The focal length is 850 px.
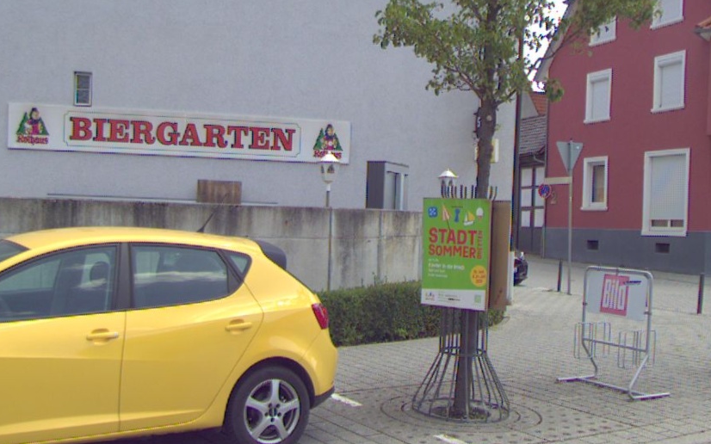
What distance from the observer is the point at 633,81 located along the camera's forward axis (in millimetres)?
31241

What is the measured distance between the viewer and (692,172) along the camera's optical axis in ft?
93.6

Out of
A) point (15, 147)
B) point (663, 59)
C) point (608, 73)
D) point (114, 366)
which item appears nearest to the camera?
point (114, 366)

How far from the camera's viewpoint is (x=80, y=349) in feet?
16.0

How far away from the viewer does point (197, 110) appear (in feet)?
49.2

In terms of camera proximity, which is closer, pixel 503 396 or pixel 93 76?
pixel 503 396

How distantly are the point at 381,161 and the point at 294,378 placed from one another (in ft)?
25.2

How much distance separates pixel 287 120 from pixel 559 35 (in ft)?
29.1

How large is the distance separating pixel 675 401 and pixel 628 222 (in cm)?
2473

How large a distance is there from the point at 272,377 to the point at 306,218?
18.2ft

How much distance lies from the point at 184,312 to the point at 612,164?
2901 centimetres

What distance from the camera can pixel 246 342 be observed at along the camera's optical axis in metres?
5.42

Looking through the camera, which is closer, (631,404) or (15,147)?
(631,404)

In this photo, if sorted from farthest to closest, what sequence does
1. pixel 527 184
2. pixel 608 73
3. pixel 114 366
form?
pixel 527 184
pixel 608 73
pixel 114 366

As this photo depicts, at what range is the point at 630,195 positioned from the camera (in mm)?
31235

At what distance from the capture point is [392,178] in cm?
1317

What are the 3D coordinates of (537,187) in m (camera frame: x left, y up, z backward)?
(-7.52, 1.39, -35.87)

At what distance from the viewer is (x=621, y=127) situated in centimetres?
3180

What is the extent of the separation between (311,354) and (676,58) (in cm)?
2688

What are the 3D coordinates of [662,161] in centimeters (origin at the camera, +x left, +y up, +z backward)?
(-1059, 201, -3008)

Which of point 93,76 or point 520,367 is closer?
point 520,367

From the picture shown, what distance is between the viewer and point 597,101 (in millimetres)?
33202

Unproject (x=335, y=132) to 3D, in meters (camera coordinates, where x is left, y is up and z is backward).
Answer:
(0.40, 1.56, -15.56)
